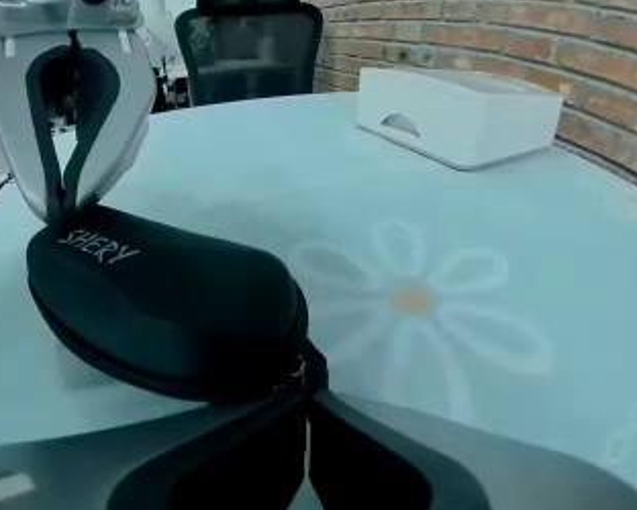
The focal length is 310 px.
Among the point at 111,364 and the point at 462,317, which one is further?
the point at 462,317

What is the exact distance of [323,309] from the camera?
162 millimetres

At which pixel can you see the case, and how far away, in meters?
(170, 288), 0.110 meters

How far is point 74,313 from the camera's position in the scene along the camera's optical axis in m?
0.096

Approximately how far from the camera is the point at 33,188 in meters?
0.101

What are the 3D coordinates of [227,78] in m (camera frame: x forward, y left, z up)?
(0.962, 0.316, 0.614)

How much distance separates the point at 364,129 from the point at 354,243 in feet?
0.877

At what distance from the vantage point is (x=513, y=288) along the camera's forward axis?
17.2 cm

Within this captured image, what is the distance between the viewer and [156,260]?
11.0 centimetres

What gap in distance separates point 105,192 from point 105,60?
0.072 metres

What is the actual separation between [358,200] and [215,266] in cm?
16.4

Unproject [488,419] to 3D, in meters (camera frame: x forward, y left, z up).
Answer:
(0.112, -0.071, -0.069)

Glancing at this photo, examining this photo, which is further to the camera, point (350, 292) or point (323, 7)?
point (323, 7)

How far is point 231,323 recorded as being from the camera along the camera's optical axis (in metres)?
0.107

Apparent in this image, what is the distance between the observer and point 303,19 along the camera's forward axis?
0.920m

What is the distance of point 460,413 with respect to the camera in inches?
4.55

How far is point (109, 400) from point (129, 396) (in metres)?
0.010

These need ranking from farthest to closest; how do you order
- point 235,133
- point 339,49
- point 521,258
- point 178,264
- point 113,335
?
point 339,49
point 235,133
point 521,258
point 178,264
point 113,335
